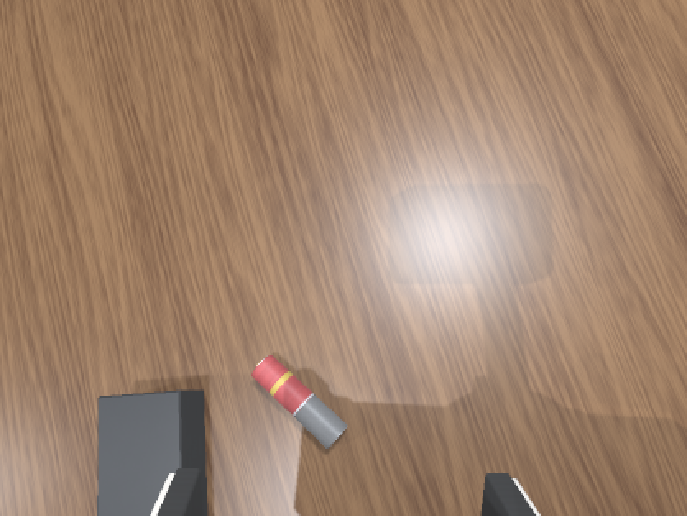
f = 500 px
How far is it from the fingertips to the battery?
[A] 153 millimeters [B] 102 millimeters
[B] 102 millimeters
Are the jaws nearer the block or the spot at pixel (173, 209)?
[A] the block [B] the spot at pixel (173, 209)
[A] the block
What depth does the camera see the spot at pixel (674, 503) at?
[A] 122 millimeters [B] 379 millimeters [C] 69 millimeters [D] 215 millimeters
[D] 215 millimeters
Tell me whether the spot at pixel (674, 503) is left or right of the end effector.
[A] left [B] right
[B] right
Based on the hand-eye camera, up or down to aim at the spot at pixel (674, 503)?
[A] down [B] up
[A] down
